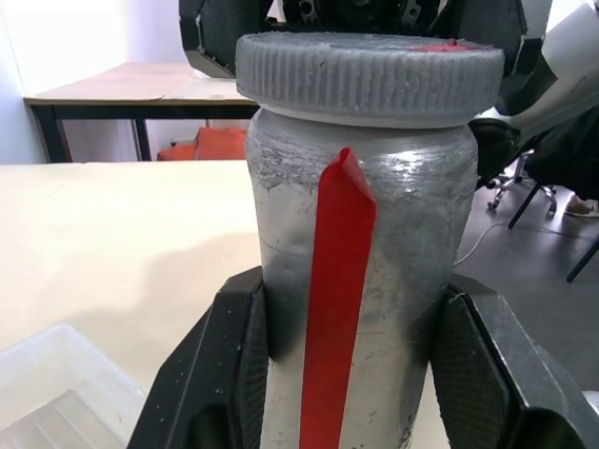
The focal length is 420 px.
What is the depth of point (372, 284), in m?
0.073
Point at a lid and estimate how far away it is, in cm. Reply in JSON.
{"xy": [363, 79], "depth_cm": 6.0}
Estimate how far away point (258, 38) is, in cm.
7.1
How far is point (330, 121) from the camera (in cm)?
6.4
